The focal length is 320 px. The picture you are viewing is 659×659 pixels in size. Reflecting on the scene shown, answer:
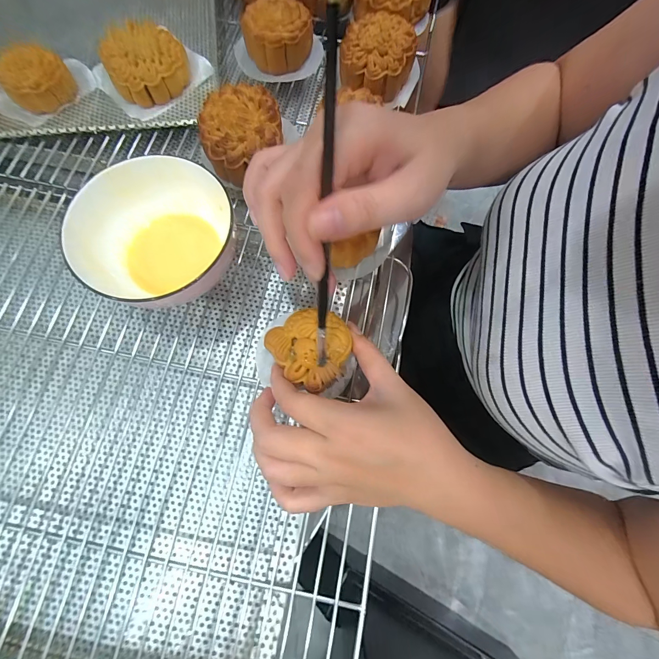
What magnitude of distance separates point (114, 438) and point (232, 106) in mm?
307

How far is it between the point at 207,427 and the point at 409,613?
781mm

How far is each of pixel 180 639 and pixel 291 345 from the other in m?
0.222

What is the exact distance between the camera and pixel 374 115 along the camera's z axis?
142 millimetres

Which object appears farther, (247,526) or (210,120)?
(210,120)

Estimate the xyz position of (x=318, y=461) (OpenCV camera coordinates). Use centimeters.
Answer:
(-0.7, 8.1, 19.4)

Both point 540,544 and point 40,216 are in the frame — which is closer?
point 540,544

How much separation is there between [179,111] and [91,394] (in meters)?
0.291

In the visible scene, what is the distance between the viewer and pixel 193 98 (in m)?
0.335

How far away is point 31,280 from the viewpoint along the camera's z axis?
10.91 inches

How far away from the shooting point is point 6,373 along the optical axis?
0.270 metres

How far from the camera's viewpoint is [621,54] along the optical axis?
0.694 feet

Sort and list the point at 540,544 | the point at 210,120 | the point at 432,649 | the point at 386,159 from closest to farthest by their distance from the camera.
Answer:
the point at 386,159, the point at 540,544, the point at 210,120, the point at 432,649

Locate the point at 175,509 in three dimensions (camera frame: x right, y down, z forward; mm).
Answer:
(-121, 142, 249)

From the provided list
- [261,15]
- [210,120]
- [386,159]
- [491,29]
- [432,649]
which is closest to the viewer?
[386,159]

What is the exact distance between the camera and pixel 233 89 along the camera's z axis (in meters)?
0.292

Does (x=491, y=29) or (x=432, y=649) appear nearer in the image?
(x=432, y=649)

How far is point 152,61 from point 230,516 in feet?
1.403

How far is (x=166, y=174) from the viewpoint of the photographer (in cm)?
24.6

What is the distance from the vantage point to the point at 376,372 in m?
0.227

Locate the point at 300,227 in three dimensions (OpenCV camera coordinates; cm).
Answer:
(-1.3, -4.7, 14.4)

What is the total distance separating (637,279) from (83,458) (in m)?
0.398

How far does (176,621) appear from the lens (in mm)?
227
